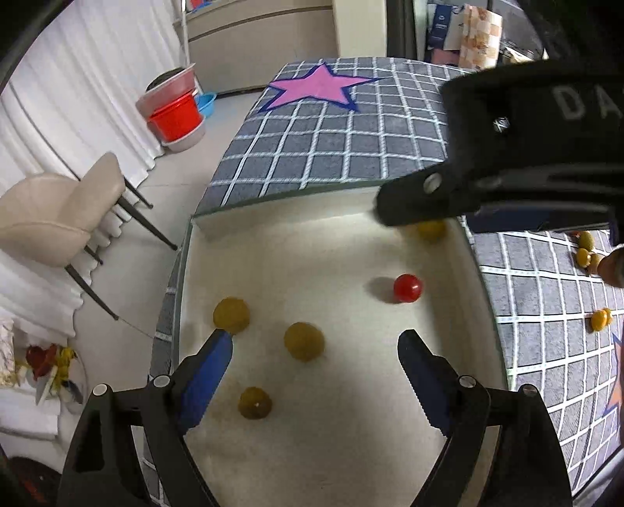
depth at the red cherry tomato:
149 mm.
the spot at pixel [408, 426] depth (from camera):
124 mm.
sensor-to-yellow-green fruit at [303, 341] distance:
140 mm.
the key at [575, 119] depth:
Not found.
